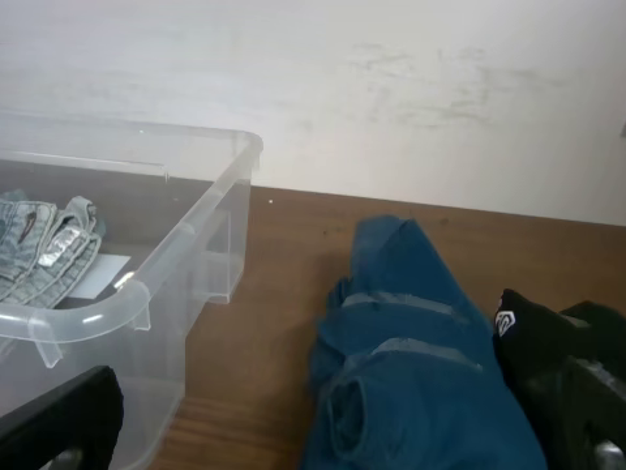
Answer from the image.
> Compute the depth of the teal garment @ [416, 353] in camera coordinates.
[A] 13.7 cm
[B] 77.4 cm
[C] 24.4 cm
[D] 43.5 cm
C
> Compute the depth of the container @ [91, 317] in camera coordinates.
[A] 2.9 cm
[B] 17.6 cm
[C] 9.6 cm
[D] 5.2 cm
B
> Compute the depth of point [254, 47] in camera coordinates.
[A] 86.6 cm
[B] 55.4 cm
B
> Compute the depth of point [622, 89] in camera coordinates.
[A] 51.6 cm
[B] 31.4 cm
A
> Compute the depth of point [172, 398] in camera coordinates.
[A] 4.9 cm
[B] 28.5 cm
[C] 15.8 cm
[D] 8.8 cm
B
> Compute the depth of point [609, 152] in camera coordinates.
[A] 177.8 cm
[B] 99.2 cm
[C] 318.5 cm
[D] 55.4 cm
D
